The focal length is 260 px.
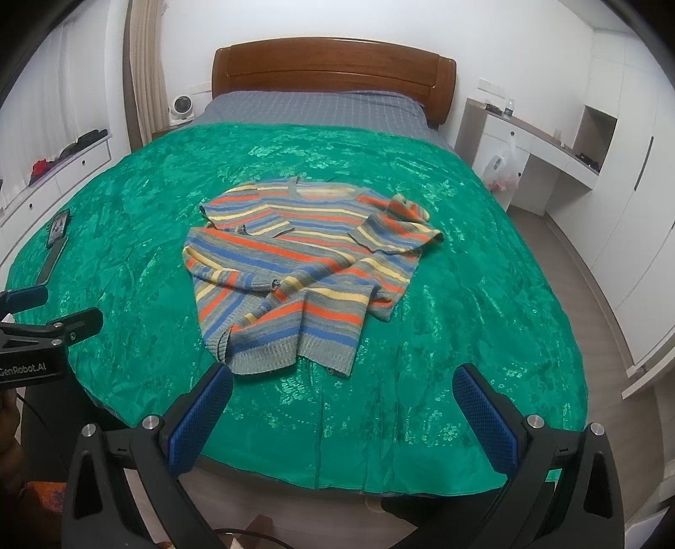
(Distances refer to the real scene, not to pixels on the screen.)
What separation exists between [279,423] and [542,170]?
2.634 metres

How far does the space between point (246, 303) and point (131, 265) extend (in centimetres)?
24.0

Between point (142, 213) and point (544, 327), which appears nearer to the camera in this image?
point (544, 327)

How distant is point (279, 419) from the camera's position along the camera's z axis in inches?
9.12

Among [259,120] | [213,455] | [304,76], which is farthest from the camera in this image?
[304,76]

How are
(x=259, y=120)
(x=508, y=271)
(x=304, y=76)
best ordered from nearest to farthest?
(x=508, y=271), (x=259, y=120), (x=304, y=76)

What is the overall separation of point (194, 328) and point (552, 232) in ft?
9.001

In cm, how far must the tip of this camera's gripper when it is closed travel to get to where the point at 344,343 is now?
15.4

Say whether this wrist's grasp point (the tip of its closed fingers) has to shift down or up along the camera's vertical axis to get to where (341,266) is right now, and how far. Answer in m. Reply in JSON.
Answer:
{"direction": "up", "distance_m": 0.065}

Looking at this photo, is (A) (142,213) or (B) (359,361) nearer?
(B) (359,361)

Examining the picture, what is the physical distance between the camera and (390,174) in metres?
0.623

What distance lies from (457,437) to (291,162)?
69.0cm

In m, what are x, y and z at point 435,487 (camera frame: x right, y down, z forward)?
(0.102, 0.212, 0.196)

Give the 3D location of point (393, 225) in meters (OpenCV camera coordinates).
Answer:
(0.095, -0.105, 0.430)

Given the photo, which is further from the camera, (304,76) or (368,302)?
(304,76)

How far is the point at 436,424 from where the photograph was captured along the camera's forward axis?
23.7 cm

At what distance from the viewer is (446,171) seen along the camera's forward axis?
67.4 cm

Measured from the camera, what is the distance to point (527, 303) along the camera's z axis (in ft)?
1.155

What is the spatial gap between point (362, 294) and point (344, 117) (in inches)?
47.47

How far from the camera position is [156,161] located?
62.8cm

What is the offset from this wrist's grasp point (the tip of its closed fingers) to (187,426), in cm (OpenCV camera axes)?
(-5.6, 1.4, -5.8)

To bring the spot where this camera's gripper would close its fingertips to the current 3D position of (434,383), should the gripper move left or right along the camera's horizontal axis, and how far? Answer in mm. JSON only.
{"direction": "right", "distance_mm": 108}

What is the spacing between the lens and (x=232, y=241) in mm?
362

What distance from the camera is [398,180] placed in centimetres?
59.9

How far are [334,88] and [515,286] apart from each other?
1.710 meters

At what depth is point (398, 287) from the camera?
353 millimetres

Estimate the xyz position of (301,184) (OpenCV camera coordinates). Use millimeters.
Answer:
(-85, -227, 536)
